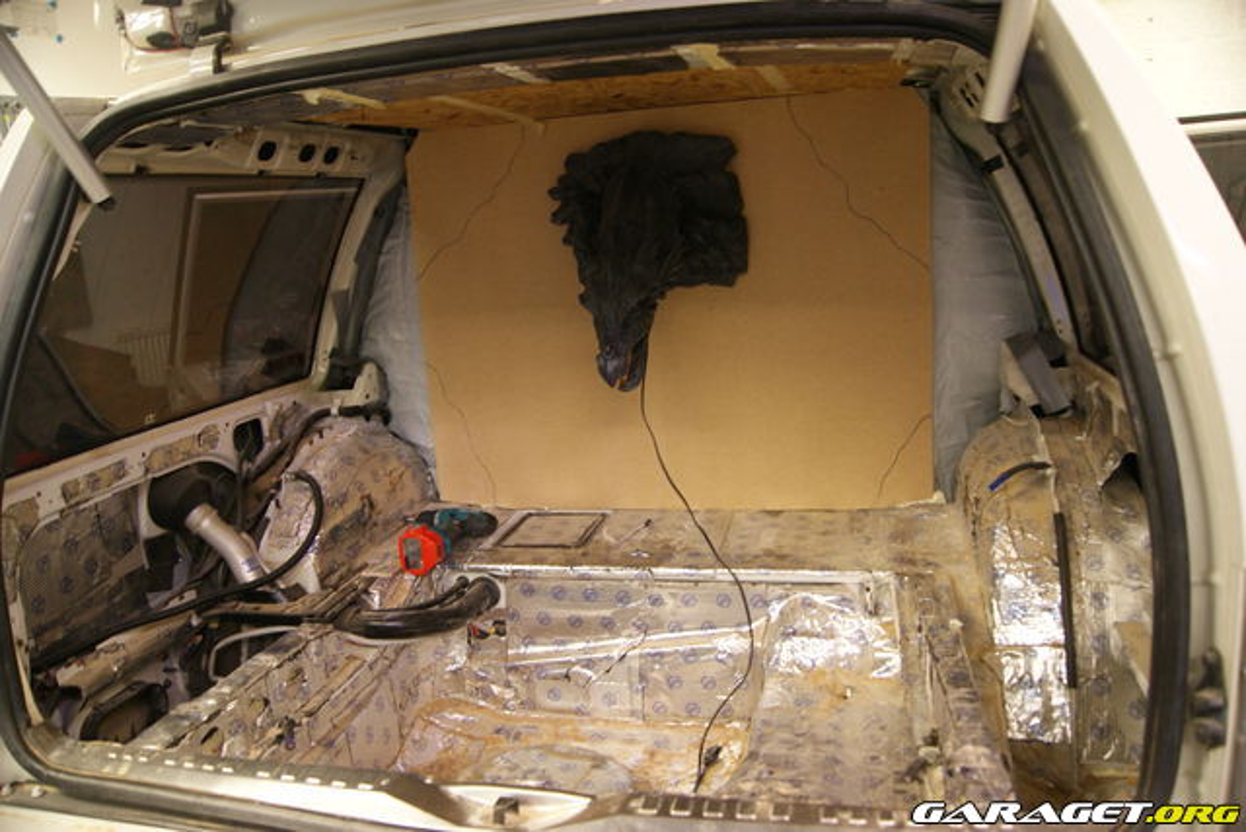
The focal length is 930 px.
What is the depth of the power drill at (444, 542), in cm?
171.2
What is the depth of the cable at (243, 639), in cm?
136.7
